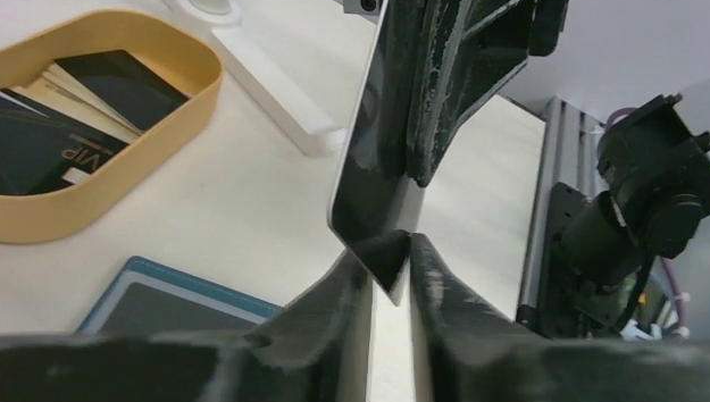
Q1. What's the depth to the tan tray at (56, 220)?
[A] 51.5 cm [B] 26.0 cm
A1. B

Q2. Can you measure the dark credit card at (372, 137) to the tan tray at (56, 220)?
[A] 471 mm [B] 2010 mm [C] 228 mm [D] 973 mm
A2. C

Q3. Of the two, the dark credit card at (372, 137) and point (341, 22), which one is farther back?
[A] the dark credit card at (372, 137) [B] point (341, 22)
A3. B

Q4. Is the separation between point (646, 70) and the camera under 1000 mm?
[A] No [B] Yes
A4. B

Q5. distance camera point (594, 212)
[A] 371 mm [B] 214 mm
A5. A

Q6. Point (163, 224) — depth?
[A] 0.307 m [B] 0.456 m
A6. A

